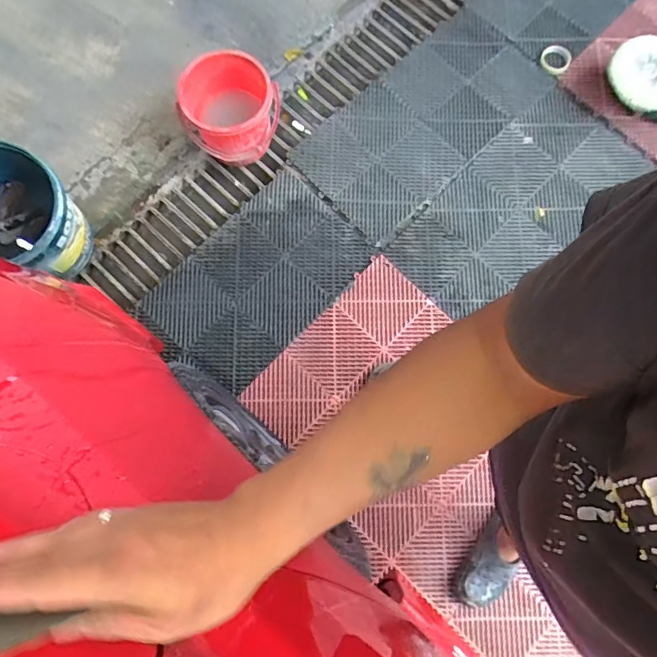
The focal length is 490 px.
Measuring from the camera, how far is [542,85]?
1.567 metres

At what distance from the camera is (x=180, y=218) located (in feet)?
4.930

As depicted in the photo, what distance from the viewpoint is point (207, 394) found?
1072mm

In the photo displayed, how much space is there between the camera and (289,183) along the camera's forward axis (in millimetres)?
1504

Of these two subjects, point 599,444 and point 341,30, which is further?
point 341,30

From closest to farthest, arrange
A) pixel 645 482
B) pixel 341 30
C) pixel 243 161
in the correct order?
pixel 645 482 < pixel 243 161 < pixel 341 30

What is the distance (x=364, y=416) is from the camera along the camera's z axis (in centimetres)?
35.1

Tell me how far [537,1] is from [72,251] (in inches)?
67.99

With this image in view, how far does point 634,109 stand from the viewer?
5.027ft

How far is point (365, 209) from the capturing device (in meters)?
1.478

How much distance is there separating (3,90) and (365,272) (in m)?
1.305

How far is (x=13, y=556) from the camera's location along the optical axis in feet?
0.995

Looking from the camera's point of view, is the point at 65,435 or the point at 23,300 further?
the point at 23,300

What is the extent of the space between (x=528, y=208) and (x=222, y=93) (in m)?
1.011

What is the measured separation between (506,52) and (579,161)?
445mm

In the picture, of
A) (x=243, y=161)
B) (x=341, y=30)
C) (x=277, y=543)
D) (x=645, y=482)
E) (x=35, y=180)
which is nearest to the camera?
(x=645, y=482)

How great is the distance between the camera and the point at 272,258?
56.41 inches

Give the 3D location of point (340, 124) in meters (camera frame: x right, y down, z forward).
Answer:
(0.038, -0.654, 1.560)

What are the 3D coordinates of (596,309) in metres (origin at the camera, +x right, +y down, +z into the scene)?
(0.150, -0.011, 0.272)

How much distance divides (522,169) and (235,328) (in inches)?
39.53

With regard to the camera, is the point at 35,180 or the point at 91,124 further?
the point at 91,124

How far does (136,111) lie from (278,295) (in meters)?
0.773

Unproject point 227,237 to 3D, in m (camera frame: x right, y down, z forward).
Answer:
(-0.299, -0.272, 1.451)
